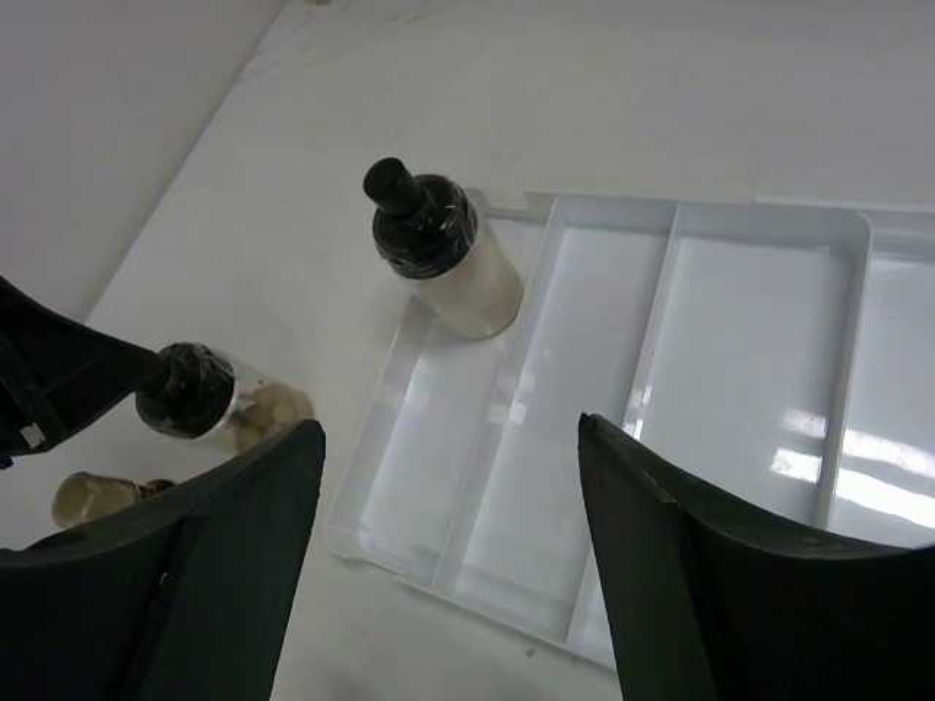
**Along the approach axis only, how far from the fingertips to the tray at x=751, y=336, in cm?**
14.3

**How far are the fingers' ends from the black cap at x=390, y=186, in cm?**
17.8

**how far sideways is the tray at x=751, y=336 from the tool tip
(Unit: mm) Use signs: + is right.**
171

